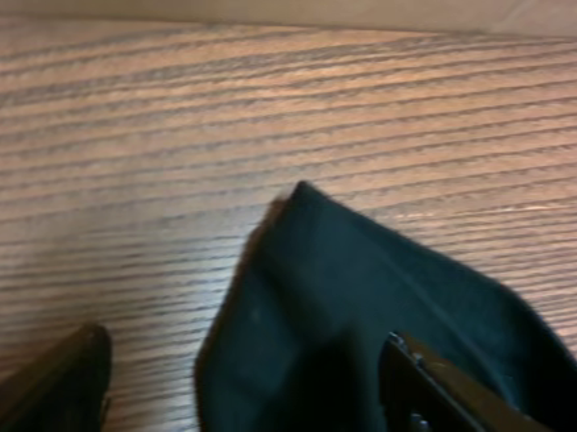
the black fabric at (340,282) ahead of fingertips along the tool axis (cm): 4
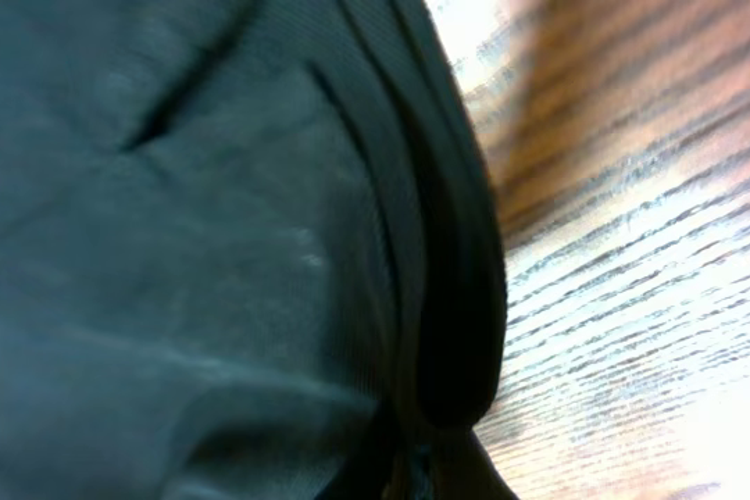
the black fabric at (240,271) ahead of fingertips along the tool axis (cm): 2
